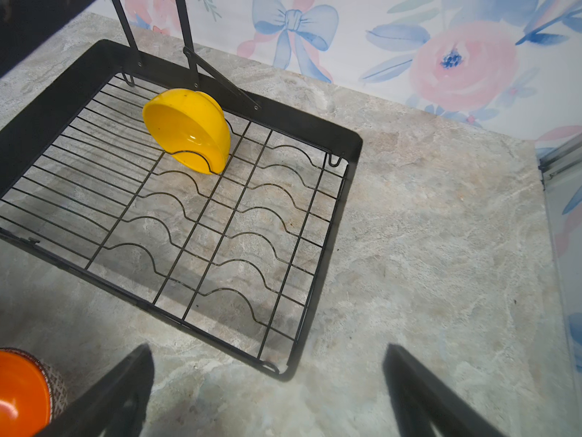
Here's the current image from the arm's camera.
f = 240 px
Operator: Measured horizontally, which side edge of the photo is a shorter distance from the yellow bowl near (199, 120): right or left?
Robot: left
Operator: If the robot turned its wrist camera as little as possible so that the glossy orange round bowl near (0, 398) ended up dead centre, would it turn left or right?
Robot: left
